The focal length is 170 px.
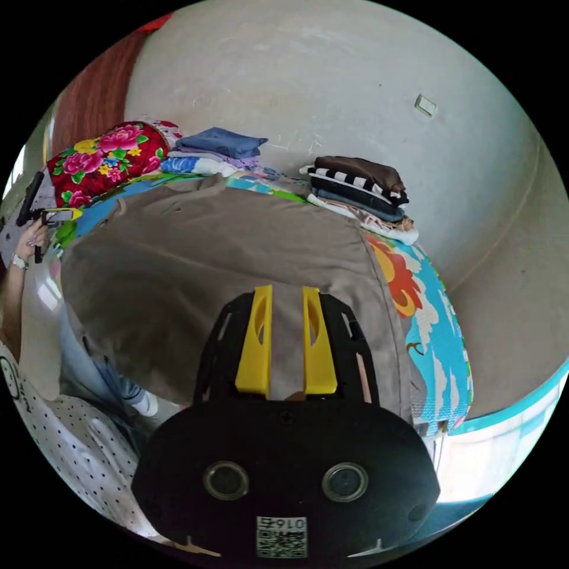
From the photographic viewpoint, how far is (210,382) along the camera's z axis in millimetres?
59

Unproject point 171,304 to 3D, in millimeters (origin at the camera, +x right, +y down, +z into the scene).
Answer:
(-160, 21, 199)

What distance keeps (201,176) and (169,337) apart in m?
0.67

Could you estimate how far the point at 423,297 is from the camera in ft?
1.14

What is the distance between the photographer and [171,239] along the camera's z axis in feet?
0.92

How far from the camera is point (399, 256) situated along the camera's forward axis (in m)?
0.46

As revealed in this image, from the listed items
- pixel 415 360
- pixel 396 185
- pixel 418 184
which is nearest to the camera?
pixel 415 360

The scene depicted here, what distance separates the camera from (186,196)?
406mm

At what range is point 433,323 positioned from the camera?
0.29m

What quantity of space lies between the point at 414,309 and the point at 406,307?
0.091 ft

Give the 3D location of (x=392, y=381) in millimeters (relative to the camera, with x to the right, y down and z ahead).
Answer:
(156, 136, 196)

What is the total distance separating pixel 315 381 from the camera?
0.06 m

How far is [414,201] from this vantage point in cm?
68.3

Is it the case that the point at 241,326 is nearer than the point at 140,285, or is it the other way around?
the point at 241,326

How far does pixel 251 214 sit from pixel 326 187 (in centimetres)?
29.5

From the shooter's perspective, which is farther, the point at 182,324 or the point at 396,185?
the point at 396,185

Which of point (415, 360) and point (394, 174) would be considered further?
point (394, 174)

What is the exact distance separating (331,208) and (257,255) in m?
0.39

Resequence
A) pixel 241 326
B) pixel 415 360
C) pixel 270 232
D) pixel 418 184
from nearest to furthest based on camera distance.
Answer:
pixel 241 326 → pixel 415 360 → pixel 270 232 → pixel 418 184

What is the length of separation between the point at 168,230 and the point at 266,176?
0.61 metres

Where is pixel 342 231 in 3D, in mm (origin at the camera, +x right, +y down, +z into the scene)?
(157, -162, 440)

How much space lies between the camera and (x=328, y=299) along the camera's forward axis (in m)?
0.10

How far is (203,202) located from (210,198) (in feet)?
0.10
